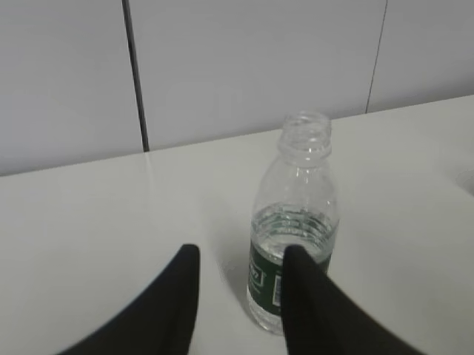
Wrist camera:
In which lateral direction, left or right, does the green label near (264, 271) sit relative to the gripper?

right

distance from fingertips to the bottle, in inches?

4.8

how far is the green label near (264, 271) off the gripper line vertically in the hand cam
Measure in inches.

down 3.3

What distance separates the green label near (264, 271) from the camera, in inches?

9.7

